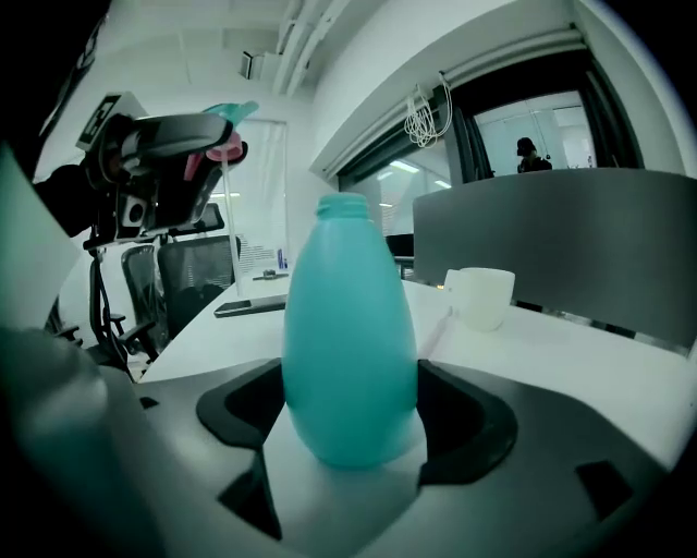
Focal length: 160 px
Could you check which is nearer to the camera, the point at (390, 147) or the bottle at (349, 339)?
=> The bottle at (349, 339) is nearer.
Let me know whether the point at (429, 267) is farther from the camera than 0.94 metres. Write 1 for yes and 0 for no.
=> 0
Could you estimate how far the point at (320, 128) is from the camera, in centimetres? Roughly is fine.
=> 119 centimetres from the camera.
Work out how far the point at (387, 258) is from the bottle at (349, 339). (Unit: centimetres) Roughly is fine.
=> About 4 centimetres.
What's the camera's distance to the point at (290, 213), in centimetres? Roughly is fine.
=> 153 centimetres from the camera.
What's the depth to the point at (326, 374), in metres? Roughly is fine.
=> Close to 0.06 metres.
